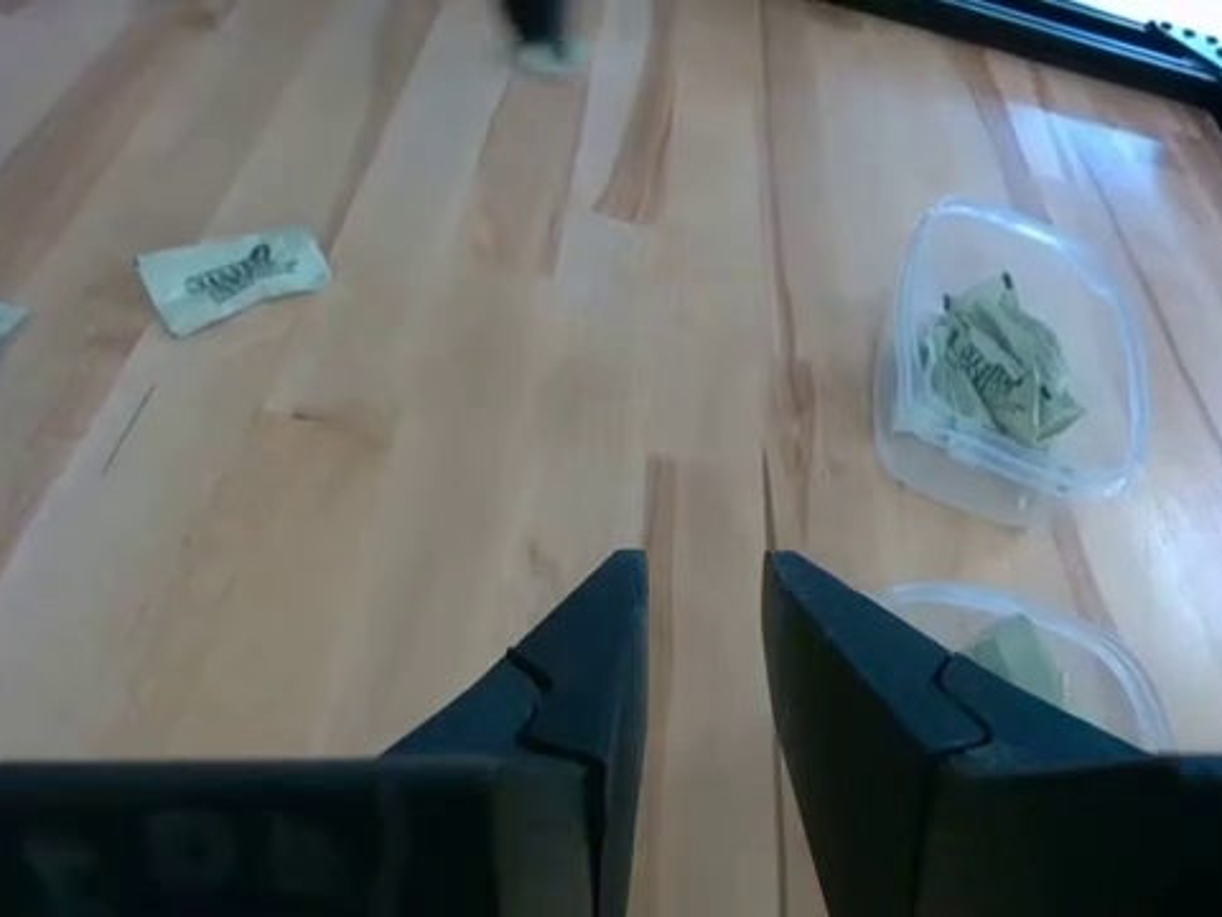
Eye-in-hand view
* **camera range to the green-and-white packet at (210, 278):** 11.5 in
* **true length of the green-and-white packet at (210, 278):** 2.4 in
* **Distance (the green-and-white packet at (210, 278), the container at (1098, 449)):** 13.3 in
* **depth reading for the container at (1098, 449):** 12.8 in
